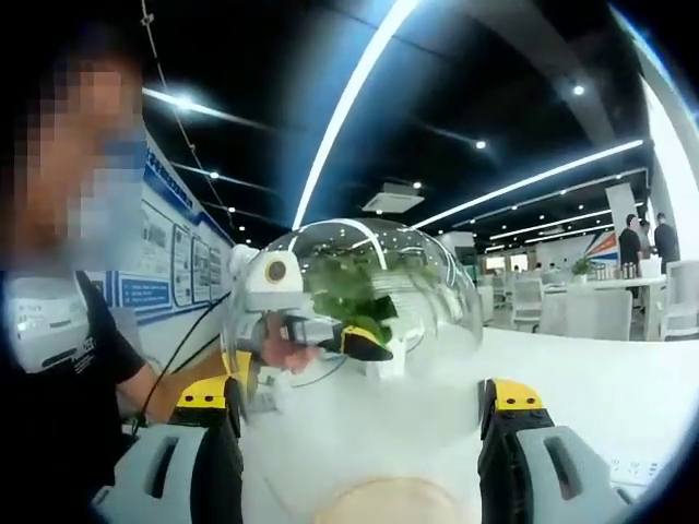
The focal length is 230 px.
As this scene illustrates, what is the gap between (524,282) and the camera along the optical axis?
7.271 ft

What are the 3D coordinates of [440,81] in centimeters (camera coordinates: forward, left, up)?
(159.0, -79.8, 183.5)

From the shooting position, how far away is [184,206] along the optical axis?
2.55 m

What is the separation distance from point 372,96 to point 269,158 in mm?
1687

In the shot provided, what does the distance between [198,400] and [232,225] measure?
5.67 meters

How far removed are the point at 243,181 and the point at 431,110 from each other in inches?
118.51

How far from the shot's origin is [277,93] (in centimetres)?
170.3

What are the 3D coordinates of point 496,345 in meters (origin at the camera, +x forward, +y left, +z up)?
(0.716, -0.511, -0.283)

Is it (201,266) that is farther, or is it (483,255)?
(483,255)

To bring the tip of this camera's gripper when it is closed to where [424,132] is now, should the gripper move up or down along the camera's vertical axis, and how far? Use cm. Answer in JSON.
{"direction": "up", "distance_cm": 174.3}

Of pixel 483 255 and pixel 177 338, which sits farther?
pixel 483 255

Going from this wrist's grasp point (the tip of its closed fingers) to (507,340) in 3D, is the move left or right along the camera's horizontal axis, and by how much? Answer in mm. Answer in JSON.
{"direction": "right", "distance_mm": 580}

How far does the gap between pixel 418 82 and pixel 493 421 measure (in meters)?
2.52

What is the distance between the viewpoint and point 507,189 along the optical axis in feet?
10.99

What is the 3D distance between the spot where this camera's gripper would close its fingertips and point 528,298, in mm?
2826

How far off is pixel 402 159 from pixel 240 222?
12.335ft

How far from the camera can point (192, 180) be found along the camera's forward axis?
2704 mm

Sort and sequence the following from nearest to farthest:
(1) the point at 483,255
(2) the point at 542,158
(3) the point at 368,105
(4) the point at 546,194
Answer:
(3) the point at 368,105, (2) the point at 542,158, (4) the point at 546,194, (1) the point at 483,255

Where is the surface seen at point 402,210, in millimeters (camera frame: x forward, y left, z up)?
(4405, -862, 1167)

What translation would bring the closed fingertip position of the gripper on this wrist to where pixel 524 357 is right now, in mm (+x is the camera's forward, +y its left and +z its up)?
(408, -496, -215)

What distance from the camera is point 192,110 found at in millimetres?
1565

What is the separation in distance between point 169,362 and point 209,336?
64.32 inches

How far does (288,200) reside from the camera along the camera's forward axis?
4.07 meters

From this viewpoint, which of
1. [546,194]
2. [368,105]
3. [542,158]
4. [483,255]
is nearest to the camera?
[368,105]

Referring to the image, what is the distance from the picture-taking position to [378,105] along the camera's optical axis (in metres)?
2.02

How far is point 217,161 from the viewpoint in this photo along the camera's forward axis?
2.62 metres

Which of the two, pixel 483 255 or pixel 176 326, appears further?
pixel 483 255
